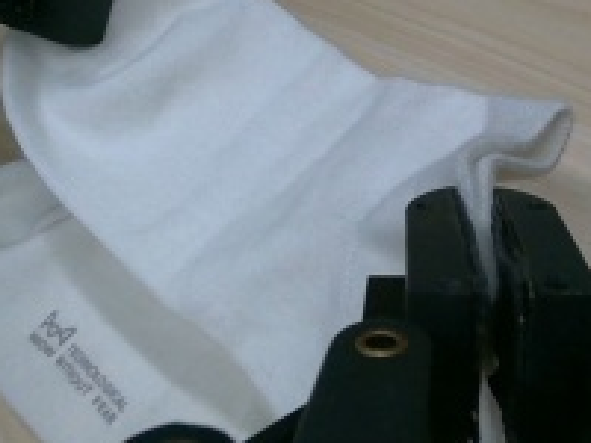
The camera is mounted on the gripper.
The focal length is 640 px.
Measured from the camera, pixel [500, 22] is 211 millimetres away.
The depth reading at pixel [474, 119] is 136 millimetres.
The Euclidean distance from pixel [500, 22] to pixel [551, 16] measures 17 millimetres.
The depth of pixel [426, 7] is 226 millimetres.
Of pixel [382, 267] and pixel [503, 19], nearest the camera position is pixel [382, 267].
